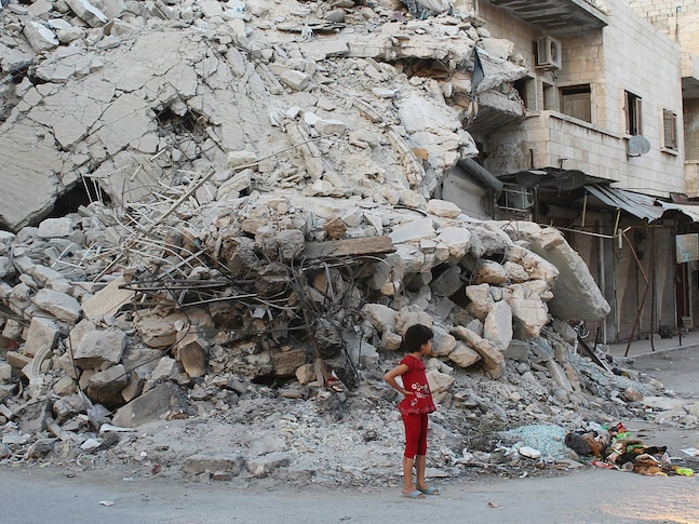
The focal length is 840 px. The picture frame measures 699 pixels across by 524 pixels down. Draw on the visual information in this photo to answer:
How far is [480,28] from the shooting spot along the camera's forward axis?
50.6ft

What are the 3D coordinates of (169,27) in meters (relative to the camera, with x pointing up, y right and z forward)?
(3.30, -2.54, 11.78)

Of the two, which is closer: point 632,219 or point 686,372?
point 686,372

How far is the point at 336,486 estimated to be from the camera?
18.4 feet

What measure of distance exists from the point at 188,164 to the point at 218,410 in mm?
4510

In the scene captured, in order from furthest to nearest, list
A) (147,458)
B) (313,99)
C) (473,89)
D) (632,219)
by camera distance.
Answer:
1. (632,219)
2. (473,89)
3. (313,99)
4. (147,458)

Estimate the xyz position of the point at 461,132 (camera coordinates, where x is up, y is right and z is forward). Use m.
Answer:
(1.95, 1.68, 12.69)

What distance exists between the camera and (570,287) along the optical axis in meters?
9.76

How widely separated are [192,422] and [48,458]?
109 centimetres

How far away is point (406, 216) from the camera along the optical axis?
8964 mm

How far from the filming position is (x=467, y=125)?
14300 millimetres

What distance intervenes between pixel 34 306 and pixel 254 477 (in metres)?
3.36

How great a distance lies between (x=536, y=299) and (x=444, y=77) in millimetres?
5990

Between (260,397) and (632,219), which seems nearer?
(260,397)

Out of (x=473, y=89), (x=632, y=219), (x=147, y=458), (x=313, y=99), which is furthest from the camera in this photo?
(x=632, y=219)

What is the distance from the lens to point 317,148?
10368 mm

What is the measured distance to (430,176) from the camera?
39.0 ft

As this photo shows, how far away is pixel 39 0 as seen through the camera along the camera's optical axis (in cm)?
1206

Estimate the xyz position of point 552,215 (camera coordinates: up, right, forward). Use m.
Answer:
(1.00, 4.38, 18.31)

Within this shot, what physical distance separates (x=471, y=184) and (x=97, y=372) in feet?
30.9

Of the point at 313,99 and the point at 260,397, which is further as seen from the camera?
the point at 313,99

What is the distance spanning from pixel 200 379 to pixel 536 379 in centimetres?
338

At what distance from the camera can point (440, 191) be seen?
1373 centimetres
